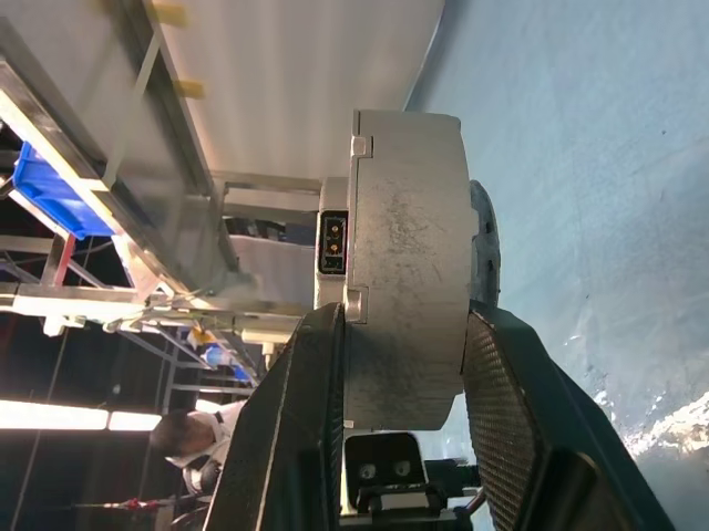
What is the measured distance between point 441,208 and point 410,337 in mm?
28

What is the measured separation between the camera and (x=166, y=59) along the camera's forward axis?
0.689 m

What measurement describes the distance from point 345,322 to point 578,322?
0.189 m

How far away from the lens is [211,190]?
3.260ft

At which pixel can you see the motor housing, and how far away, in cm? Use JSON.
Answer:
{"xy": [403, 289], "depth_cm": 8.9}

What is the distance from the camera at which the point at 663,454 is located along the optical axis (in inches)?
6.75

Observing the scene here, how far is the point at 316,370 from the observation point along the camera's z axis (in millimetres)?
71

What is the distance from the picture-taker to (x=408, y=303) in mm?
89

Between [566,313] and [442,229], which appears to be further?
[566,313]

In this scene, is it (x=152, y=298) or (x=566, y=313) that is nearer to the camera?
(x=566, y=313)

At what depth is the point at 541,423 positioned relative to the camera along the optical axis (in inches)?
2.40

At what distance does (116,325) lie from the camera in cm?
92.7

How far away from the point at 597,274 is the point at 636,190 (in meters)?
0.045

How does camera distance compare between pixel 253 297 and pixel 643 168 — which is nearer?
pixel 643 168

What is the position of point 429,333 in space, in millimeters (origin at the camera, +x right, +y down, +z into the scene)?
(17, 14, 90)

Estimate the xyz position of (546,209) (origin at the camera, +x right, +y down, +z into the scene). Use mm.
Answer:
(125, -36, 274)

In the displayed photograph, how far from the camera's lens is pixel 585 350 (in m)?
0.223

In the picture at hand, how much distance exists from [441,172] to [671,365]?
14.2 cm
